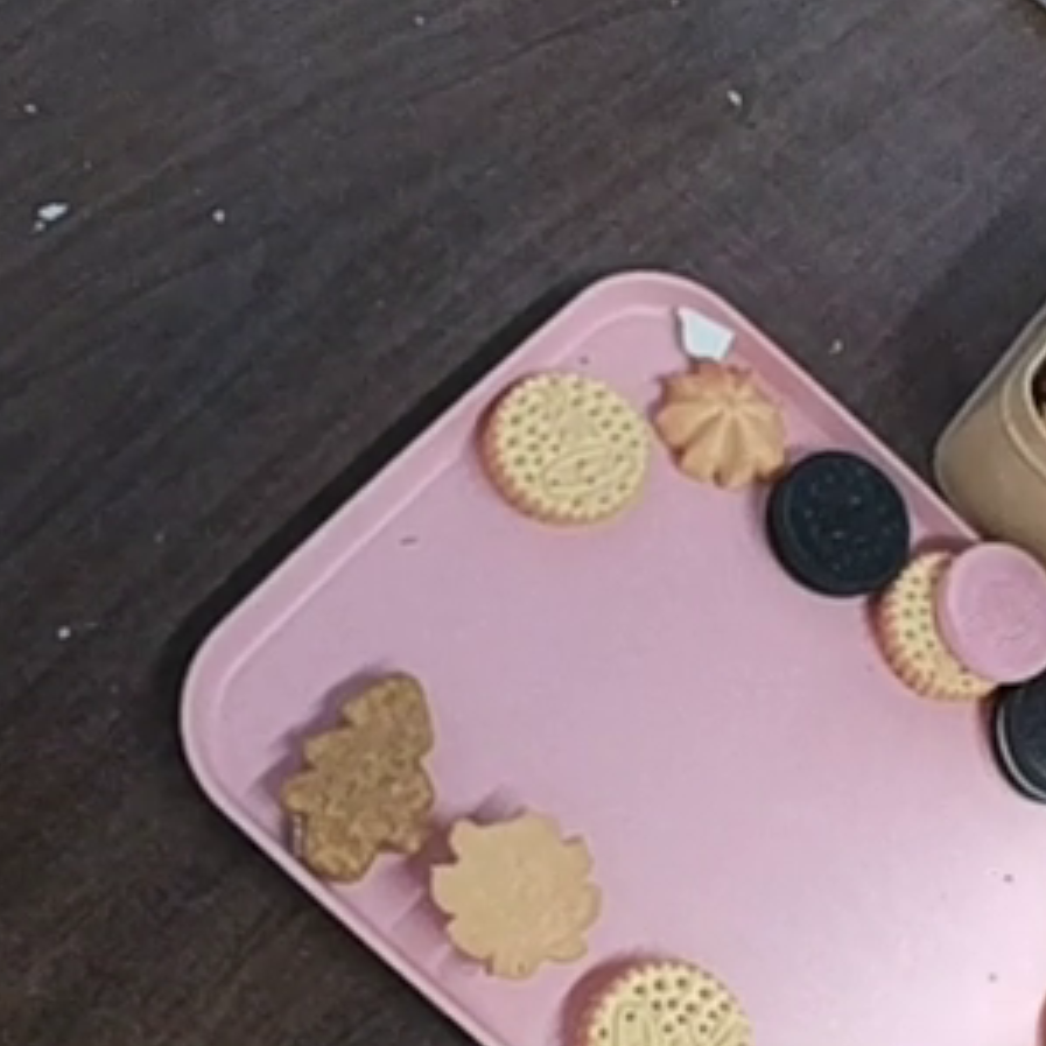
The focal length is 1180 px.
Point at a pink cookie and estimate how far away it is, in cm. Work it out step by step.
Position in the image: (1002, 617)
Endpoints: (969, 552), (1032, 677)
Size in the image = √((1032 − 969)² + (677 − 552)²) = 140 px
Real size ≈ 4.4 cm
Distance = focal length × real size ÷ size in the image = 1180 × 4.4 ÷ 140 = 37.1 cm
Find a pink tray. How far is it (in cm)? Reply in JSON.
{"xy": [799, 827], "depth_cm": 33.5}
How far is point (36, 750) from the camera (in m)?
0.293
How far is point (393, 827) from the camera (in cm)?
29.7
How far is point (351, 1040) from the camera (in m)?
0.294
